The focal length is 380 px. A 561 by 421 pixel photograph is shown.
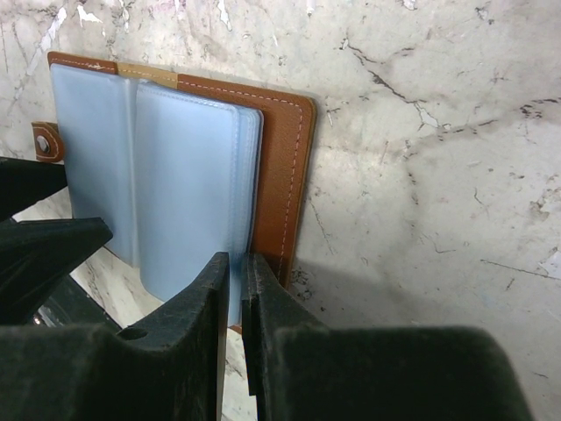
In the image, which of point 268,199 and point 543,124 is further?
point 268,199

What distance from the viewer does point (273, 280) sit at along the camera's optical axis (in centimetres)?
11.1

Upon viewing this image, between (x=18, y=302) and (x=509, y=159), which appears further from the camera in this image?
(x=18, y=302)

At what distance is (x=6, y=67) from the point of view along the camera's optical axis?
0.777 ft

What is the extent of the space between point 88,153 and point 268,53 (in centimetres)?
11.6

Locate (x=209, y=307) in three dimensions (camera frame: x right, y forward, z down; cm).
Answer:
(-1.7, 9.1, 2.3)

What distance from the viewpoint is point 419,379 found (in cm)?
3.2

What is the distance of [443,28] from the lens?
9.8 centimetres

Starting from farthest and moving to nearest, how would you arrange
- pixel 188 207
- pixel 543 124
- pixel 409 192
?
pixel 188 207
pixel 409 192
pixel 543 124

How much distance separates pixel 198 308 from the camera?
0.287 feet

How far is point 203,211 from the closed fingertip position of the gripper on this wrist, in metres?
0.025

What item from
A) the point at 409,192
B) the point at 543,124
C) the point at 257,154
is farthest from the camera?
the point at 257,154

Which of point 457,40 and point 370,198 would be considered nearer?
point 457,40

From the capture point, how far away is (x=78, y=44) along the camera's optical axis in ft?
0.608

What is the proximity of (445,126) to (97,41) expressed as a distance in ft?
0.529

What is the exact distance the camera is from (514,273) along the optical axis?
0.104m

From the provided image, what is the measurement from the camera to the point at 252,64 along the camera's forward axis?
0.132m

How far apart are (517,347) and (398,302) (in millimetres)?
33

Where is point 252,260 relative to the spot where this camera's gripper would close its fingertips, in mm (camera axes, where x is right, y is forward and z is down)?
(7, -16, -2)

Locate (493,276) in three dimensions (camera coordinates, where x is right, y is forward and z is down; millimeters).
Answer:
(58, 107, 18)

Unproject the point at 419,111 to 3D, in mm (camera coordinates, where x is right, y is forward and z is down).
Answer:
(38, 106, -27)

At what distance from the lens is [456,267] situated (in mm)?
112

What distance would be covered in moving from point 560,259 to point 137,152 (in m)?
0.157

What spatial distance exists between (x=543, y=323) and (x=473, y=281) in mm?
19

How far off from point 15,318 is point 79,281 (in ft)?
0.305

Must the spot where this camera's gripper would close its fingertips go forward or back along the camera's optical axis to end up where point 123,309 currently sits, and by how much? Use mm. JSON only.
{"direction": "forward", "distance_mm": 84}

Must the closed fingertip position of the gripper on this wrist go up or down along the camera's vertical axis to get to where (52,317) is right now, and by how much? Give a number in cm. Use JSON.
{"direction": "down", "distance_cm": 7.0}
